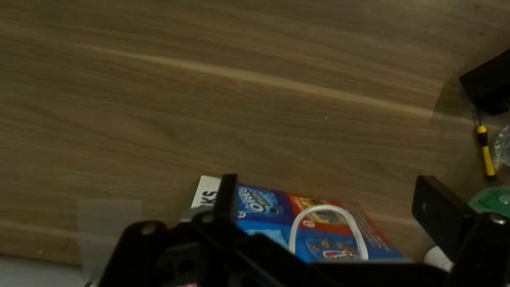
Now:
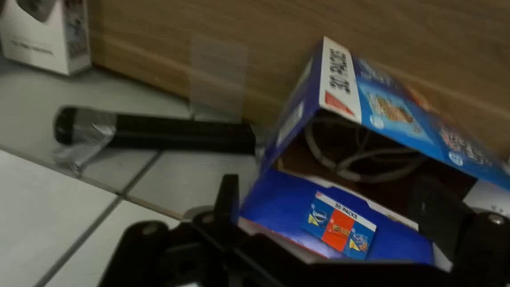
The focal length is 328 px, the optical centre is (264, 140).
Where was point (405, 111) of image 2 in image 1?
hidden
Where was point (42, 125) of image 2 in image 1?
out of view
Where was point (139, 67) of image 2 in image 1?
[17, 242]
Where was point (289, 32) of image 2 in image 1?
[181, 181]
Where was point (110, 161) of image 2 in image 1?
out of view
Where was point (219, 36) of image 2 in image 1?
[107, 196]
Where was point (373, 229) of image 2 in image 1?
out of view
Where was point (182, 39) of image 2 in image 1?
[66, 205]
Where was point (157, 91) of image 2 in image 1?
[43, 264]
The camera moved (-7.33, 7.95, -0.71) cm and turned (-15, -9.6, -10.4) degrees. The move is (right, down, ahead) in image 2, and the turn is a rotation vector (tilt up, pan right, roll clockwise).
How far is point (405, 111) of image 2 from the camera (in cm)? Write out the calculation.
In image 1: hidden, so can't triangulate
Depth ≈ 35.6 cm
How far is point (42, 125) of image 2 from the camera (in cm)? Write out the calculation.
In image 1: out of view, so can't triangulate
Depth ≈ 44.1 cm
